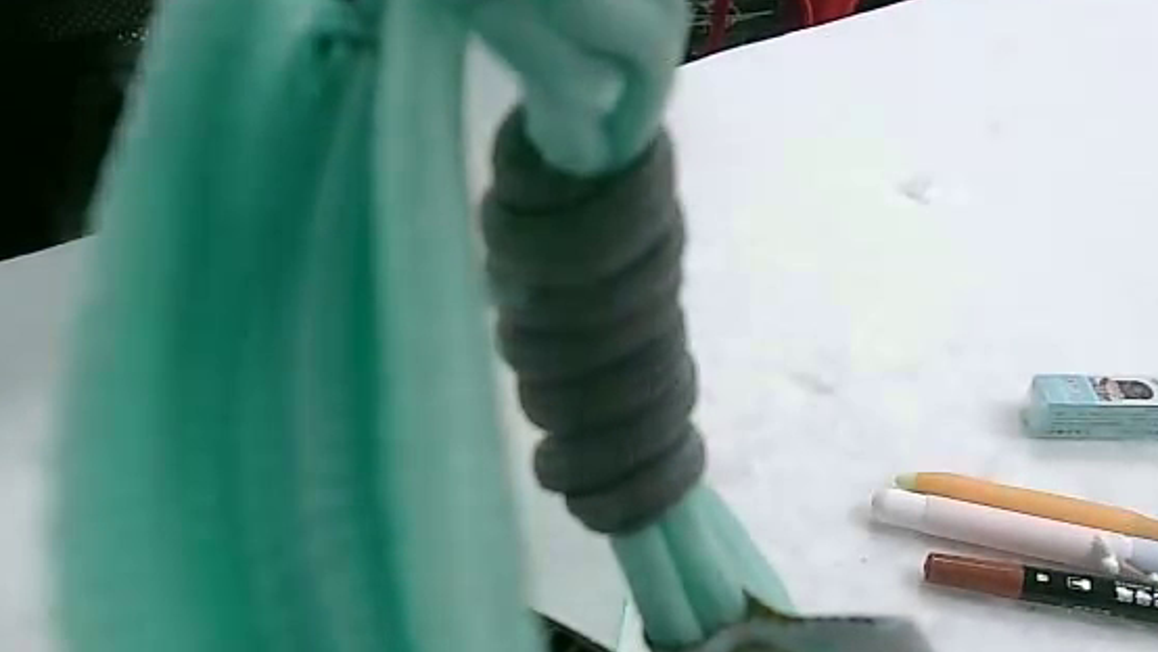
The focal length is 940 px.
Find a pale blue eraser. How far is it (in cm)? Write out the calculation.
Position in the image: (1121, 406)
Edge pixels: (1120, 377), (1120, 439)
Size in pixels = 439 - 377 = 62 px
Actual size ≈ 2.0 cm
Depth = focal length × actual size / size in pixels = 940 × 2.0 / 62 = 30.3 cm
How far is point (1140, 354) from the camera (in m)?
0.340
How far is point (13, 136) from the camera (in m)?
0.493
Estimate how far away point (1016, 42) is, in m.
0.515
